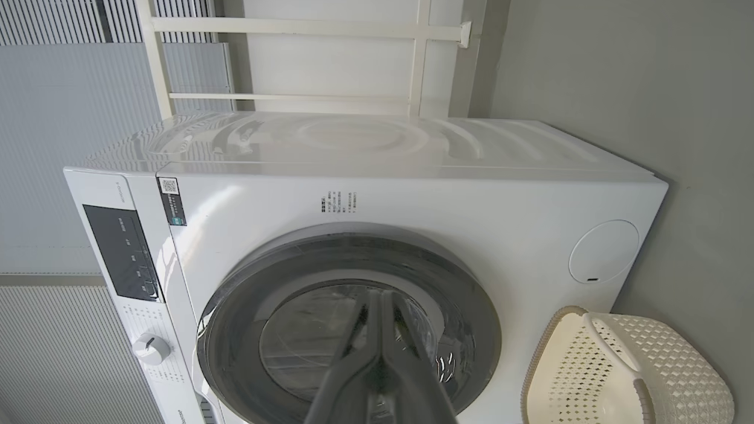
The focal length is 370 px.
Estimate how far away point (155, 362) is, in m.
0.551
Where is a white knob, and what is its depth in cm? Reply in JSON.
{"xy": [150, 347], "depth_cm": 53.8}
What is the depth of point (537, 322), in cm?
57.6
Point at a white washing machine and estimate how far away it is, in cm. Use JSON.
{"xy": [262, 213], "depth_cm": 45.0}
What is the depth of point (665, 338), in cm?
40.1
